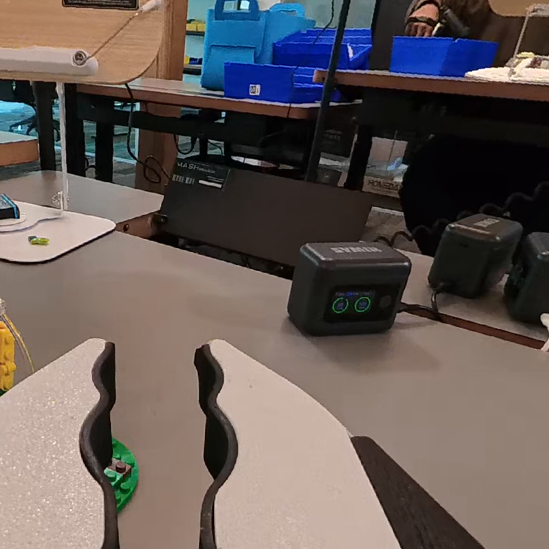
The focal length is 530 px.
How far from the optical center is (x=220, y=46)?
2.21 metres

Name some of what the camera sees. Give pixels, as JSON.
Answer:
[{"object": "green round plate", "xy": [123, 476]}]

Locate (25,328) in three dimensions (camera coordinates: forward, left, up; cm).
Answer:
(35.4, 18.1, -3.9)

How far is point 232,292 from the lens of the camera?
1.553ft

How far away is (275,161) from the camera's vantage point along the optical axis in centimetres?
209.8

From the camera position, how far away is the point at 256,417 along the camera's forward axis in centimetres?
9.7

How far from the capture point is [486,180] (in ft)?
6.05

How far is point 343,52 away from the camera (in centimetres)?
211.4

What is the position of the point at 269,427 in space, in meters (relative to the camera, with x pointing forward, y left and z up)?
(0.095, 0.001, -0.029)

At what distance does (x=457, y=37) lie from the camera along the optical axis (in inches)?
79.60

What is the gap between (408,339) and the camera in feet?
1.43
